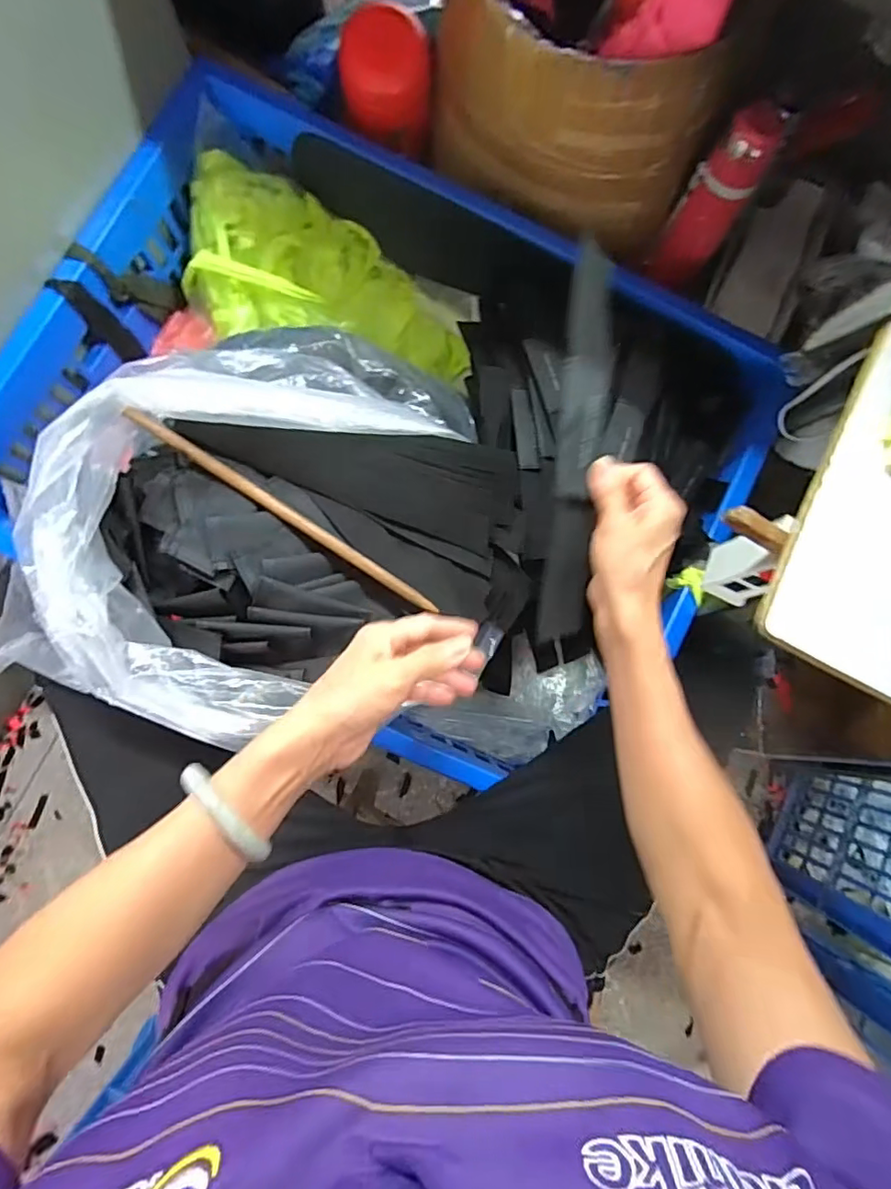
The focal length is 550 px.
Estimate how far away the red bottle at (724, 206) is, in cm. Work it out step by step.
Edges: (774, 104), (660, 283)
True size ≈ 24.9 cm
Apparent size = √((774 - 660)² + (283 - 104)²) = 212 px
Depth = focal length × true size / apparent size = 550 × 24.9 / 212 = 64.6 cm
